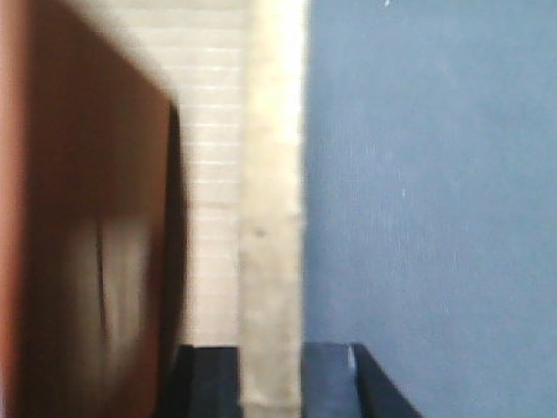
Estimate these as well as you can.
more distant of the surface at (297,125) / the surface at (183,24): The surface at (183,24)
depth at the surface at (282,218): 81 mm
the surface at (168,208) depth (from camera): 248 mm
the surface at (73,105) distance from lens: 140 mm
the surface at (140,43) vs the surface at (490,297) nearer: The surface at (140,43)
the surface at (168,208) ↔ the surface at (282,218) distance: 173 mm
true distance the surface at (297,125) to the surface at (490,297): 447 mm
